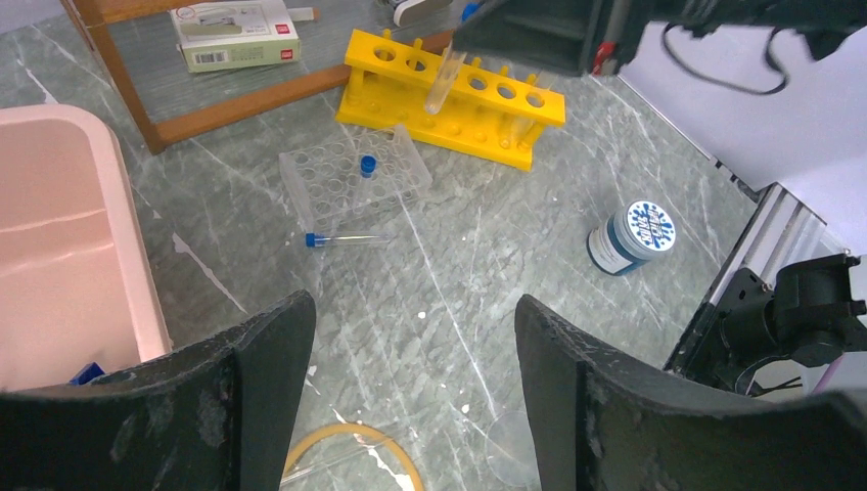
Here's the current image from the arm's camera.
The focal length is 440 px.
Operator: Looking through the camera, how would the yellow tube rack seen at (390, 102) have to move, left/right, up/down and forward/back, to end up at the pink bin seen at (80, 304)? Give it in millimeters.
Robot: left 235 / down 210 / back 150
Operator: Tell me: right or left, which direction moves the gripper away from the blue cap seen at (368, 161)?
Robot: right
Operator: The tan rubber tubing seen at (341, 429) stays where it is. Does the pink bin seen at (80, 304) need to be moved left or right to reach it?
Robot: right
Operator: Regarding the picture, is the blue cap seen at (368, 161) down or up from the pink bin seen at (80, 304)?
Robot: up
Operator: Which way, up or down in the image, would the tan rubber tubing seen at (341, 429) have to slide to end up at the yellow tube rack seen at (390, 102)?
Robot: up
